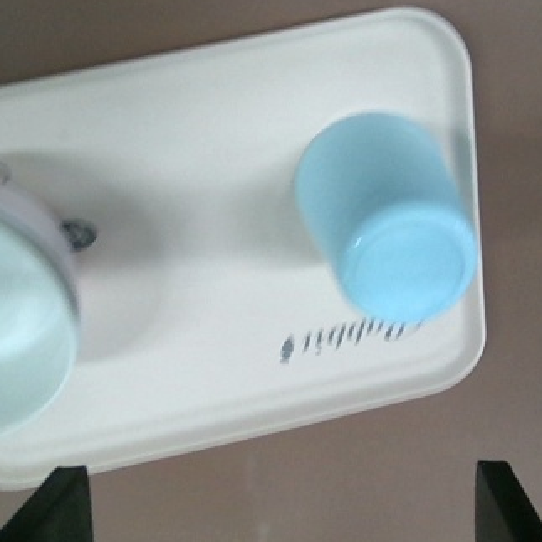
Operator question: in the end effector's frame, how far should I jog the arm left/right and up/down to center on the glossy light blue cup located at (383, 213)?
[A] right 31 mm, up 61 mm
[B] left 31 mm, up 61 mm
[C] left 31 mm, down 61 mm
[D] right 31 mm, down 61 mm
[A] right 31 mm, up 61 mm
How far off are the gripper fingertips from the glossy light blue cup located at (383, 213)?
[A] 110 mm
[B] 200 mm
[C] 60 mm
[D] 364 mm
[A] 110 mm
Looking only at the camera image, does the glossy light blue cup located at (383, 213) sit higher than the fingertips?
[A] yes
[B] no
[A] yes
